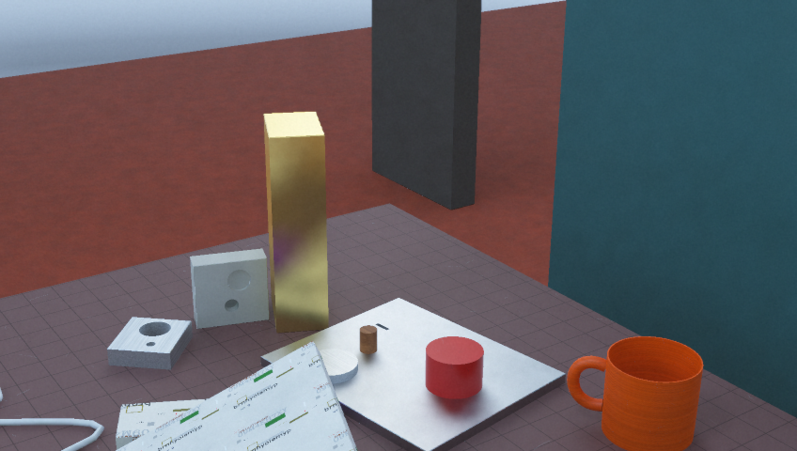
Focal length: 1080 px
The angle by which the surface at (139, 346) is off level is 2 degrees.
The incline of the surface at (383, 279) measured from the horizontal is 0 degrees.
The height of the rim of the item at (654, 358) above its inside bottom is 6.4cm.
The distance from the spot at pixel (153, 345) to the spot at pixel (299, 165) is 20.8cm.
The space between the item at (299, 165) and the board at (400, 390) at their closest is 1.0cm.
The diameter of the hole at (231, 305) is 1.4cm.
